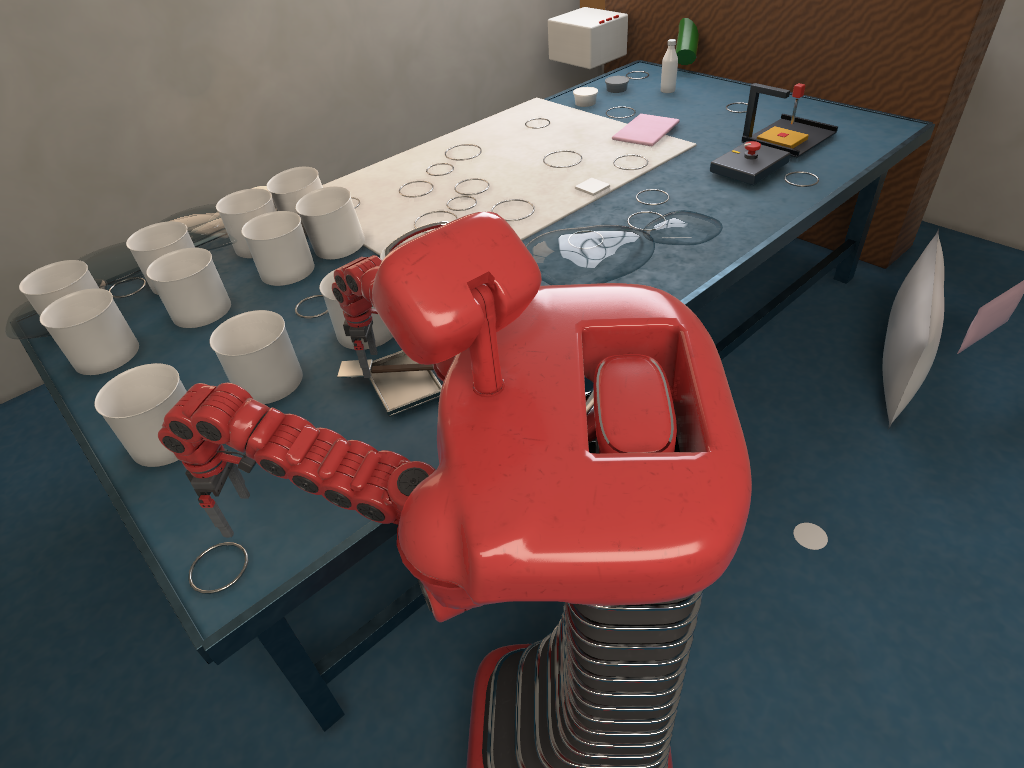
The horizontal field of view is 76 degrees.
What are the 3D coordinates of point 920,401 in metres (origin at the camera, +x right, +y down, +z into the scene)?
(1.679, 0.072, 2.680)

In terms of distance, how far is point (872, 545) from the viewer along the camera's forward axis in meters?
2.209

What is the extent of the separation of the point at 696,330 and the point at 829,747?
4.816ft

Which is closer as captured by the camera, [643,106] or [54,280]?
[54,280]

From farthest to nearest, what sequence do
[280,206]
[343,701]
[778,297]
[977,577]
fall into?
[778,297] → [280,206] → [977,577] → [343,701]

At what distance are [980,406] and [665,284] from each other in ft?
5.128

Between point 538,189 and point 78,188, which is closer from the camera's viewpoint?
point 538,189

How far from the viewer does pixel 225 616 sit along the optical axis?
133.1 centimetres

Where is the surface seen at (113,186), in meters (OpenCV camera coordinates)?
(-1.849, -0.916, 3.025)

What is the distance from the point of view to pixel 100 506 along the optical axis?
2599 millimetres

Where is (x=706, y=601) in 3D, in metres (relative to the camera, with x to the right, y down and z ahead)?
(0.628, 0.702, 2.105)

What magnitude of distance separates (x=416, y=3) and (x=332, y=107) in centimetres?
75.3

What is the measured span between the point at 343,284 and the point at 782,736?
167.5 cm

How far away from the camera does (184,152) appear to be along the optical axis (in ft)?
10.381

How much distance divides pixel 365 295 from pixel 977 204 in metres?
3.538

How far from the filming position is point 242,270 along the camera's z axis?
2347 millimetres

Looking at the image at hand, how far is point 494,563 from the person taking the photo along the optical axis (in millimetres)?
693

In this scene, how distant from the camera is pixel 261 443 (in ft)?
3.320

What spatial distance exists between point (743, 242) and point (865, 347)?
3.702 ft

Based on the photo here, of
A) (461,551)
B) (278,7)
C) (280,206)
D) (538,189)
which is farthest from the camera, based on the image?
(278,7)

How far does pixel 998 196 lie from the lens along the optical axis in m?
3.372

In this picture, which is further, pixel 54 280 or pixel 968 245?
pixel 968 245

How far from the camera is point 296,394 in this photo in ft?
5.981
